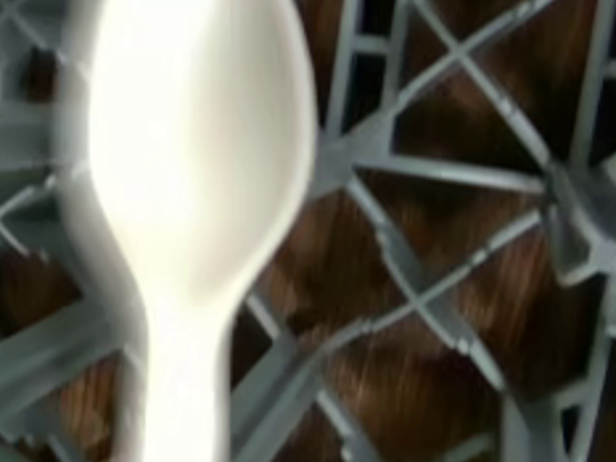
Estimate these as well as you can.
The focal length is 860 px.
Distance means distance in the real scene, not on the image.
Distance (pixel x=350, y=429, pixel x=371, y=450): 0.007 meters
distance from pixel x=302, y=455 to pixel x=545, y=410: 0.068 meters
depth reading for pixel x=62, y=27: 0.210 meters
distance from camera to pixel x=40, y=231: 0.218 meters
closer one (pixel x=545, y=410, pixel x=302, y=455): Pixel x=545, y=410
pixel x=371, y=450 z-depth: 0.212 meters
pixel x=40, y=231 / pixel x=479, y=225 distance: 0.109 meters
